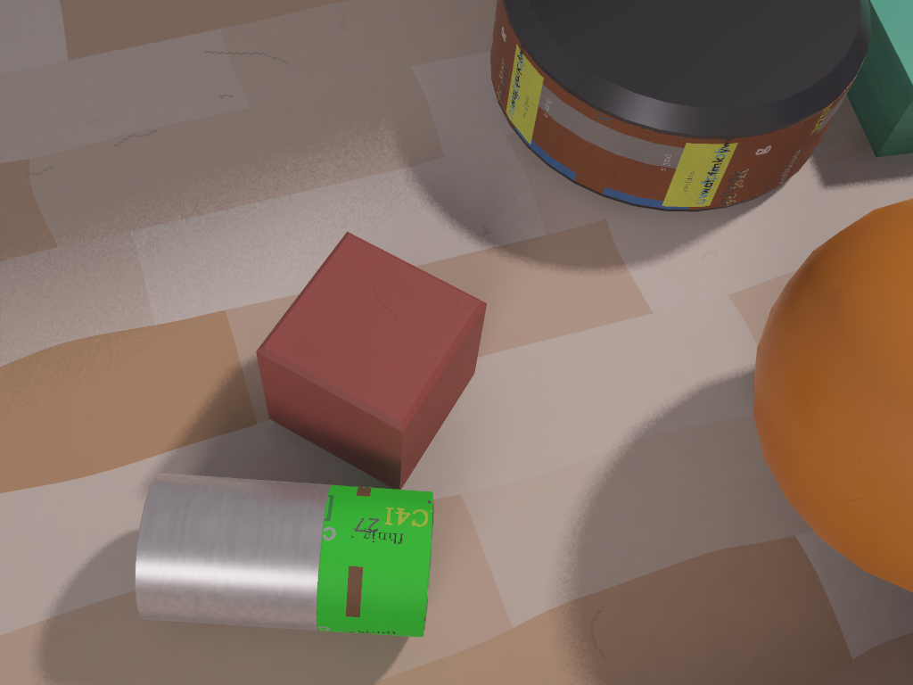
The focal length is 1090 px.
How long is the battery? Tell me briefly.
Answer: Maybe 5.0 cm.
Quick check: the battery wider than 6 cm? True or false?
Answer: False
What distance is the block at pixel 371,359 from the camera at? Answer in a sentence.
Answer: It's 19.8 cm away.
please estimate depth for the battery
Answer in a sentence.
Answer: It's about 18.6 cm away.
